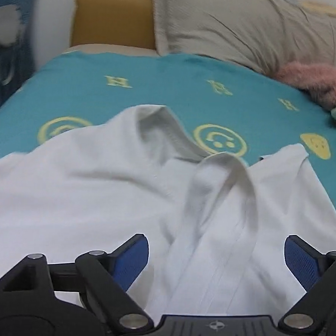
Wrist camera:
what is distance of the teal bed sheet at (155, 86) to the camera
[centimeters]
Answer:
That's 48.0 cm.
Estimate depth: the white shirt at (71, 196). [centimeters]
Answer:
About 22.5 cm.
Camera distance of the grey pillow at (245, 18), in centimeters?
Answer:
The grey pillow at (245, 18) sits about 64.8 cm away.
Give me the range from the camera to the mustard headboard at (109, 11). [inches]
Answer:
Close to 27.7 in.
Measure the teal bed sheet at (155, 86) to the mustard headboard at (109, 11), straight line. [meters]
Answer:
Somewhere around 0.405 m.
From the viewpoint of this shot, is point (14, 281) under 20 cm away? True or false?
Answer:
true
